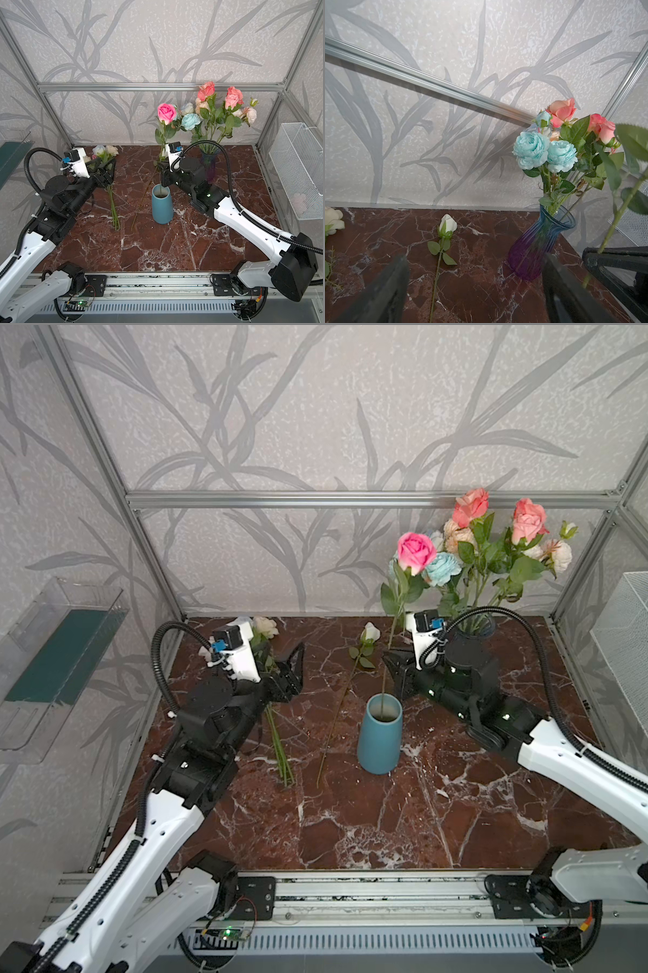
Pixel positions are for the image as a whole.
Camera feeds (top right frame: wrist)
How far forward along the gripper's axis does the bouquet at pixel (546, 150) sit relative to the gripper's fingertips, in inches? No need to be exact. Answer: approx. 10 in
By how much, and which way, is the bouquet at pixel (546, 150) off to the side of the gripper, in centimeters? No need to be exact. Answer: right by 15 cm
